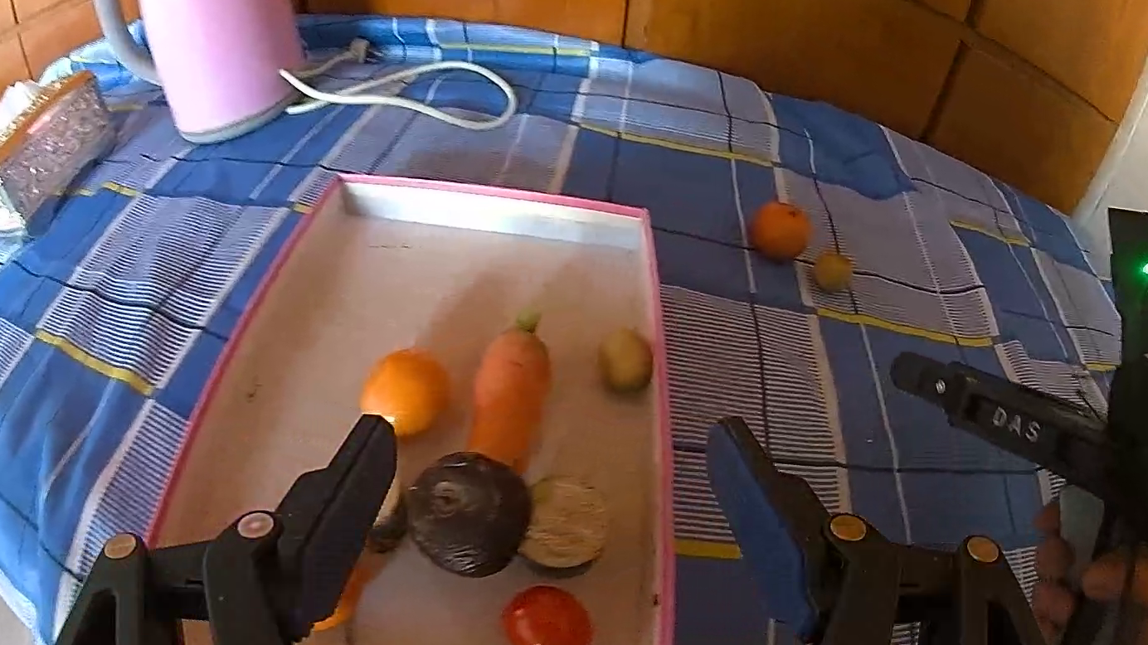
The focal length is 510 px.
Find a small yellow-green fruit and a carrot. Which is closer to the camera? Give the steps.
Small yellow-green fruit: at (625, 361), depth ≈ 22.5 cm
Carrot: at (513, 394), depth ≈ 19.9 cm
Comparison: 19.9 < 22.5
Closer: carrot
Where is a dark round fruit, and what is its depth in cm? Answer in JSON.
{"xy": [468, 512], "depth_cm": 14.7}
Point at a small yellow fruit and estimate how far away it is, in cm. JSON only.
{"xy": [832, 270], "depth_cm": 29.2}
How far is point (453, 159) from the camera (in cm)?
36.2
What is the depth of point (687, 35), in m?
0.477
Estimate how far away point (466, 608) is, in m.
0.159
